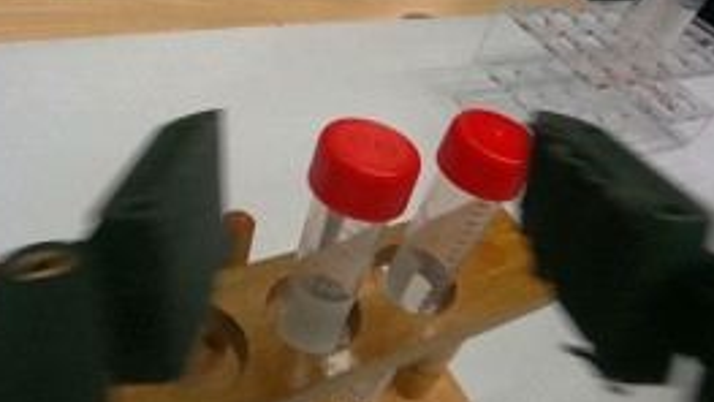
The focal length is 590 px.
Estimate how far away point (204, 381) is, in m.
0.120
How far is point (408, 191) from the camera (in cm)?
11.5
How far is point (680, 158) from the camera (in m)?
0.393
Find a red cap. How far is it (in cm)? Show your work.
Pixel: (365, 158)
Edges: (316, 154), (414, 187)
Span in pixels = sqrt((414 - 316)**2 + (187 - 154)**2) = 103 px
True span ~ 2.0 cm
Depth = focal length * true span / span in pixels = 590 * 2.0 / 103 = 11.5 cm
